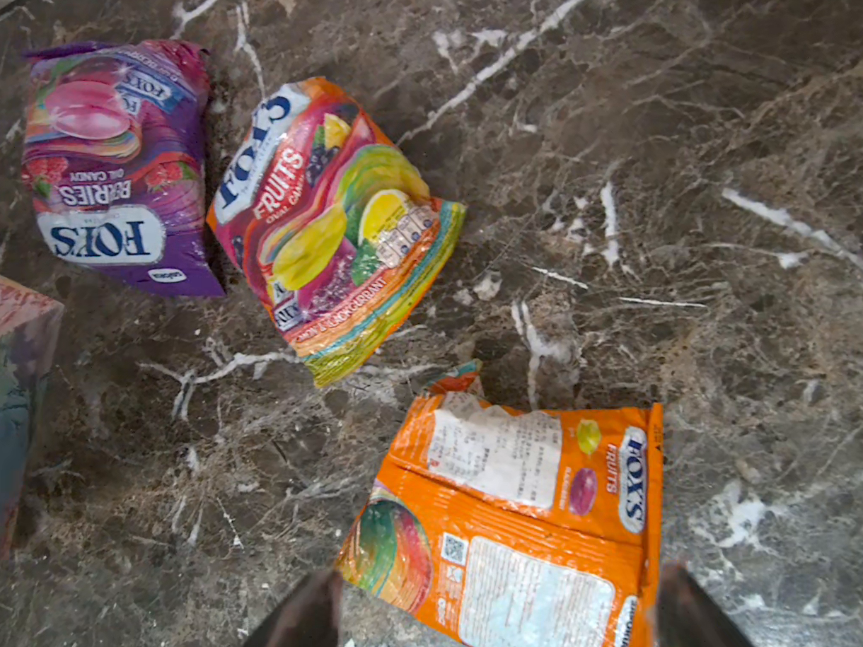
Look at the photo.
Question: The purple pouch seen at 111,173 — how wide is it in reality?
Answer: Something like 0.110 meters.

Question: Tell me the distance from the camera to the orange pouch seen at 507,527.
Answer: Roughly 0.200 meters from the viewpoint.

